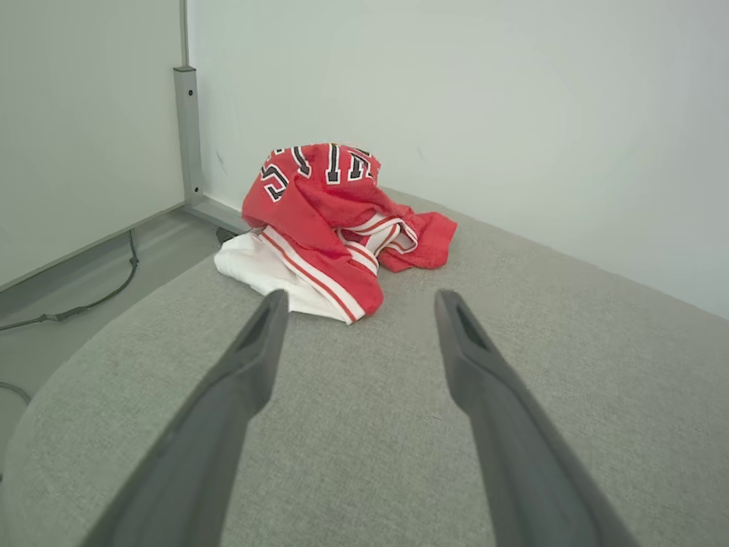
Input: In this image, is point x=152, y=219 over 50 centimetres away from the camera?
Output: yep
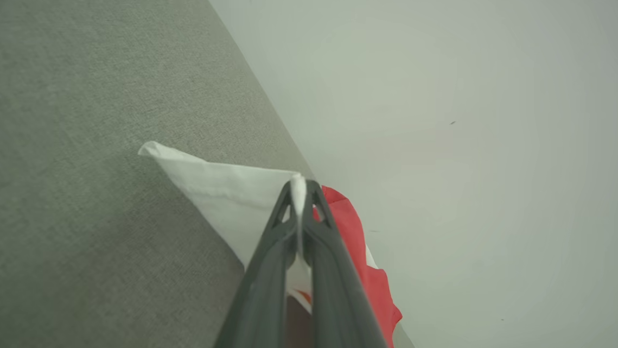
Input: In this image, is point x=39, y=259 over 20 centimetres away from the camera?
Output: nope
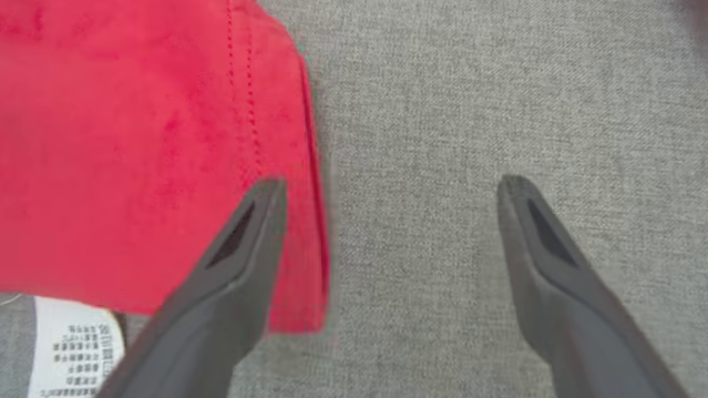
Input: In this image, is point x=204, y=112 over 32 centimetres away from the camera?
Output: nope
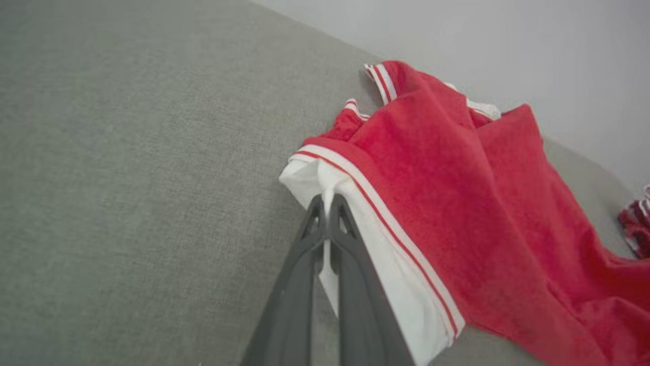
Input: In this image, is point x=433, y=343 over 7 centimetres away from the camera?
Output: yep
